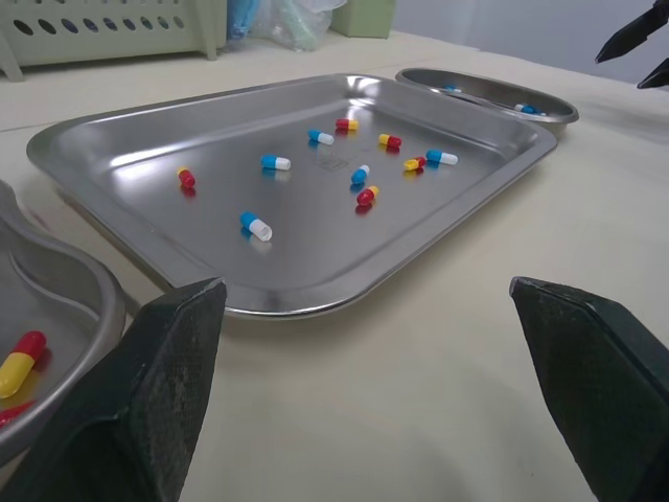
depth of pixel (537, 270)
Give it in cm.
20.1
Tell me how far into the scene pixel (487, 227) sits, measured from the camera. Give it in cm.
23.0
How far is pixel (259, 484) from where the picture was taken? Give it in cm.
10.8
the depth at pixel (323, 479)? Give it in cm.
11.1
